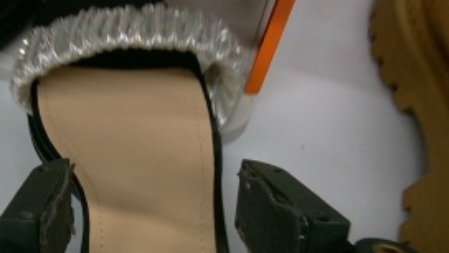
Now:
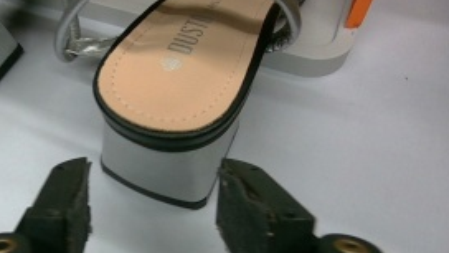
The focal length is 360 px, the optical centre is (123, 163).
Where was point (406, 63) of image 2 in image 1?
[304, 129]
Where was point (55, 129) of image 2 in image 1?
out of view
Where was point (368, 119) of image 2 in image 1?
hidden
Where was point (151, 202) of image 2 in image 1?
out of view
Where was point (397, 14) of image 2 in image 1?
[299, 71]
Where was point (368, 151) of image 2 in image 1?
hidden
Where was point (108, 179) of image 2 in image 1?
out of view
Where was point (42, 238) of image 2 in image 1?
on the gripper
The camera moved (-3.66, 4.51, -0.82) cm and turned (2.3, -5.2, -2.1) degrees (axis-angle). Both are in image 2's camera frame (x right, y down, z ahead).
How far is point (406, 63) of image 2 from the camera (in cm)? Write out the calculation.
Same point in image 1: (304, 129)
Lens distortion: small
Without the rotation = (304, 129) rotated by (-2.3, 5.2, 2.1) degrees = (347, 150)
Shift in y = 150 - 63 = 87 px
Pixels from centre = 150 - 163 = -13 px
Depth = (focal length * move down - pixels from centre * move ahead) / shift = (360 * 4.51 - (-13) * (-0.82)) / 87 = (1623.6 - 10.66) / 87 = 1612.94 / 87 = 18.5 cm
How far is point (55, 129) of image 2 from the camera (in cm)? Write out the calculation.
Same point in image 1: out of view, so can't triangulate
Depth ~ 18.0 cm
